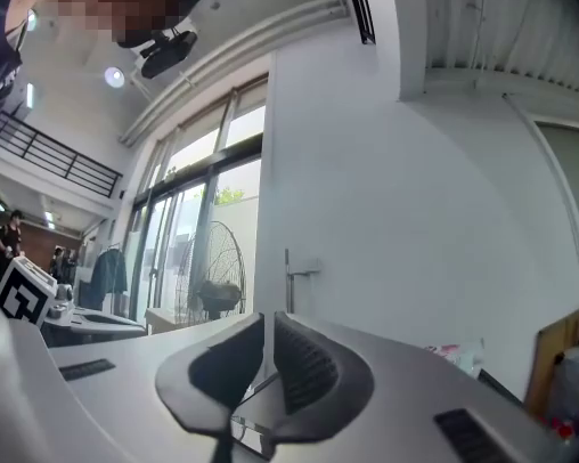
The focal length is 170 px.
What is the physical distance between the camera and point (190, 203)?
2173 mm

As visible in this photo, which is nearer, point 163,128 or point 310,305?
point 310,305

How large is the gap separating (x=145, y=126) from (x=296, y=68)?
410.3cm

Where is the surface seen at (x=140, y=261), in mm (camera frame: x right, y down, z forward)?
(-2530, 544, 2299)

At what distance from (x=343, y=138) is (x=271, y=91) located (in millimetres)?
1288

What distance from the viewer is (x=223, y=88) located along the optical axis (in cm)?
270.4

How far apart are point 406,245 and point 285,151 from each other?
1.095 m

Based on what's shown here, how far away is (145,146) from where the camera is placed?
3210 mm

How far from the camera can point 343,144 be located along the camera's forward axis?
116.1cm

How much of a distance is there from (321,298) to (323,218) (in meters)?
0.467

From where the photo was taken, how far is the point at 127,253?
8.403ft

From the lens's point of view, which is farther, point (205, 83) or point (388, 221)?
point (205, 83)

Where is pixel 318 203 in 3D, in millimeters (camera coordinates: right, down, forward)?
(188, -177, 1097)

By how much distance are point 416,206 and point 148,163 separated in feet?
16.687

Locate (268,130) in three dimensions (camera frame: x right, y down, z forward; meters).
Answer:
(-0.184, -0.973, 1.505)

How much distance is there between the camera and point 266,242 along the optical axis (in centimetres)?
114.9

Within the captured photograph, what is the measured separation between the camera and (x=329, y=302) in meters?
0.903

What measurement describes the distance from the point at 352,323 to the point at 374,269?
299mm

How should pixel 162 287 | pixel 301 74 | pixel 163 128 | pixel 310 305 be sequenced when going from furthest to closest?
pixel 163 128 > pixel 162 287 > pixel 301 74 > pixel 310 305

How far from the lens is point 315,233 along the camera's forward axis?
1.049 meters

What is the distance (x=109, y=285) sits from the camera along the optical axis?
1.850 m

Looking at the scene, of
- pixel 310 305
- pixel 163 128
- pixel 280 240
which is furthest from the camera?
pixel 163 128

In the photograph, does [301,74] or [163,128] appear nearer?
[301,74]
